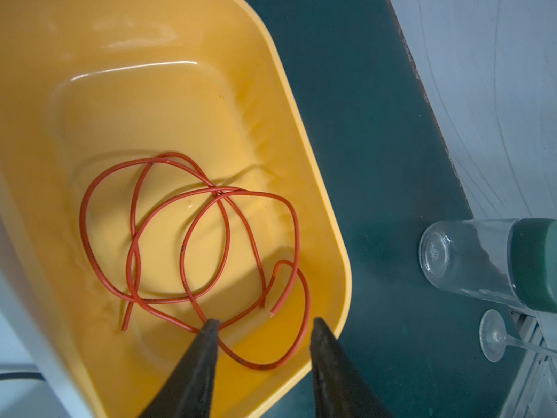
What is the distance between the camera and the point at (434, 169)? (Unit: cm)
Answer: 34.7cm
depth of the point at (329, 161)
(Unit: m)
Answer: 0.258m
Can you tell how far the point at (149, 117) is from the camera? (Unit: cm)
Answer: 17.1cm
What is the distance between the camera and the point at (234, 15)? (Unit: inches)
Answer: 6.0in
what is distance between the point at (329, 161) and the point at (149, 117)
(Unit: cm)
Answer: 17.8cm
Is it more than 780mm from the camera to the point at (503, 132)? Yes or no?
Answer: No
